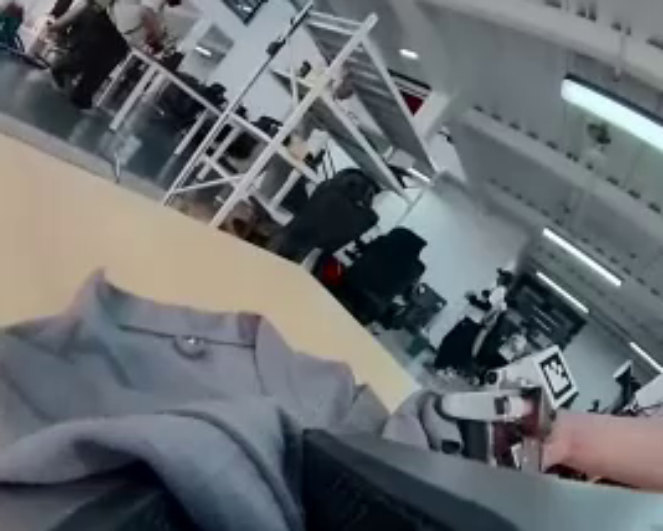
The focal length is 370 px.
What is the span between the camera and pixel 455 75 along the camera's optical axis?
367.2 centimetres

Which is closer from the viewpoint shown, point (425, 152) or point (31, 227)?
point (31, 227)

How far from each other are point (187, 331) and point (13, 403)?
0.182m

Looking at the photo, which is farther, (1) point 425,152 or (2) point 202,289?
(1) point 425,152

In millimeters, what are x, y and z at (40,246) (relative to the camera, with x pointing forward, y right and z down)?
(245, -231, -13)

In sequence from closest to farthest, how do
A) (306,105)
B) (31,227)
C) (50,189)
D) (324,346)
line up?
1. (31,227)
2. (50,189)
3. (324,346)
4. (306,105)

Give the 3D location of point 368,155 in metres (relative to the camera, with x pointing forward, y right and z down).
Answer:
(2.797, 0.295, -0.837)

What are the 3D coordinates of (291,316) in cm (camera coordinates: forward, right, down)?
(57.1, -6.0, 7.9)

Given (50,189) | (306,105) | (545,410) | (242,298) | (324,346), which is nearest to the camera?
(50,189)

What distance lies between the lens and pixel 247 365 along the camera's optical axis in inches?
12.86

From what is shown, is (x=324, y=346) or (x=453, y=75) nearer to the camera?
(x=324, y=346)

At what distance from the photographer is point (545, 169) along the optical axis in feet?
12.709

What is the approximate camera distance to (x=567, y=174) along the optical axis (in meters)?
3.628

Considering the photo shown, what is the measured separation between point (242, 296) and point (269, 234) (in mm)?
1723

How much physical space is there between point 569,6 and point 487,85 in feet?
5.210

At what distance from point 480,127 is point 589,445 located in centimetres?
438.4

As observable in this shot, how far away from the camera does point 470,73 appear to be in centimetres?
354.2

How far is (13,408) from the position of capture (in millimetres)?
125

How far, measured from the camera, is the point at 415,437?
396mm

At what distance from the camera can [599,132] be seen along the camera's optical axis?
7.630 feet

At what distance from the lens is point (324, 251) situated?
2.213m

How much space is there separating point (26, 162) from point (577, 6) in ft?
9.600

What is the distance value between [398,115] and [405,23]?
36.83 inches
